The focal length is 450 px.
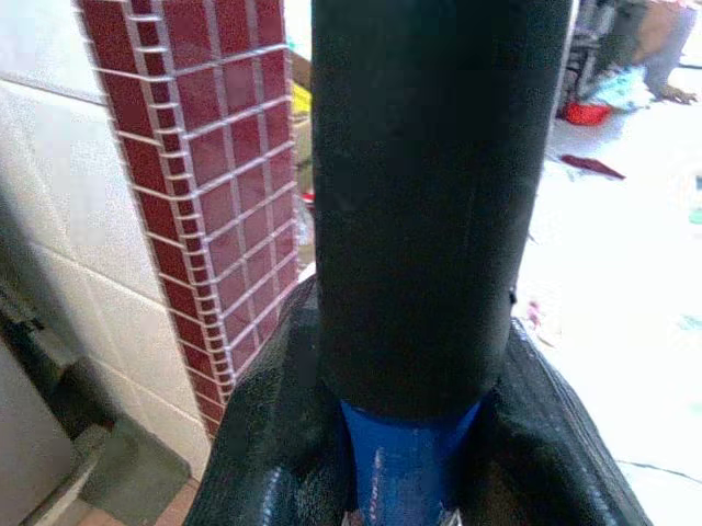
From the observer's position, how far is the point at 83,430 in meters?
0.875

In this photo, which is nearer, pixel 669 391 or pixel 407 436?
pixel 407 436

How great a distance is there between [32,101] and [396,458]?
20.91 inches

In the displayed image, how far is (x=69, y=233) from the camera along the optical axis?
563mm

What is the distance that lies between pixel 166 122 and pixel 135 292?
0.277 m

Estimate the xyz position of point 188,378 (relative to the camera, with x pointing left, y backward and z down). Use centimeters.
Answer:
(21.9, -60.0, 16.4)

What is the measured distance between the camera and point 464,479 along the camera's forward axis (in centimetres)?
6.8

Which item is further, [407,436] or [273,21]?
[273,21]

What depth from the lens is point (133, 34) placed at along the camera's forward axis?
0.308 meters

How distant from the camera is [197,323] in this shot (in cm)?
47.9

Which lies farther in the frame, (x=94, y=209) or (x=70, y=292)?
(x=70, y=292)

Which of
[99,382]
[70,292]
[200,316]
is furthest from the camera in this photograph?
[99,382]

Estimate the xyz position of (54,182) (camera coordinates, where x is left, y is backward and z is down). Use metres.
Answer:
(0.339, -0.510, -0.085)

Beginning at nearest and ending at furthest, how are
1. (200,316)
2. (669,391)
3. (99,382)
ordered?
(200,316)
(99,382)
(669,391)

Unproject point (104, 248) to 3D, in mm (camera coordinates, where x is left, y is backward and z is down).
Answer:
(294, -531, -10)

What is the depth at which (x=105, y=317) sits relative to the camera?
655mm

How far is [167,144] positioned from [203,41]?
8.5 cm

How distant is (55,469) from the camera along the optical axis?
2.525 ft

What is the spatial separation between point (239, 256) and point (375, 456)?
17.07 inches

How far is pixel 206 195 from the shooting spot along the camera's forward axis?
0.402 meters

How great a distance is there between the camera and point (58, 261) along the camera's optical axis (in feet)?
2.081

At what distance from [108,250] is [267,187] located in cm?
21.3

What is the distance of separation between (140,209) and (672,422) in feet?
3.633
